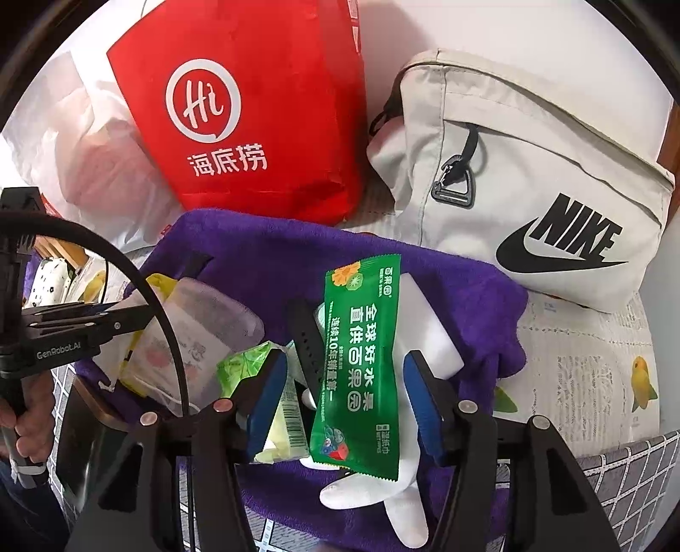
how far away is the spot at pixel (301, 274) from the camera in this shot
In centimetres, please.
Roughly 22.8 cm.

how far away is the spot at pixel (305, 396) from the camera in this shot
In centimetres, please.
Roughly 15.2 cm.

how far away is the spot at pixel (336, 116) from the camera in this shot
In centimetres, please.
Roughly 16.4 cm.

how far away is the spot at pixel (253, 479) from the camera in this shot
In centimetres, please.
Roughly 12.9 cm.

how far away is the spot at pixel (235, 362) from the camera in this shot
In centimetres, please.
Roughly 16.0 cm.

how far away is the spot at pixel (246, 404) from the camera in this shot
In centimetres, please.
Roughly 7.5 cm.

